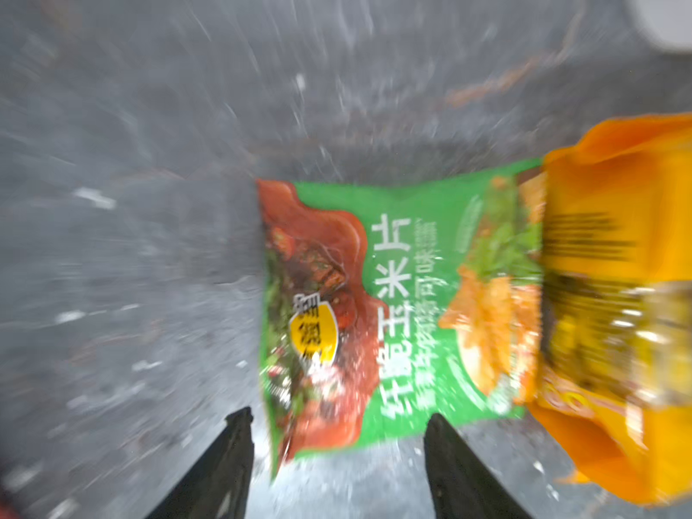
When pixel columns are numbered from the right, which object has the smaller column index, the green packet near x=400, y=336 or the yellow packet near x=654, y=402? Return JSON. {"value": "the yellow packet"}
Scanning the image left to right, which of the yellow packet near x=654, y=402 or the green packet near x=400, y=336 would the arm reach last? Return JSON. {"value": "the yellow packet"}
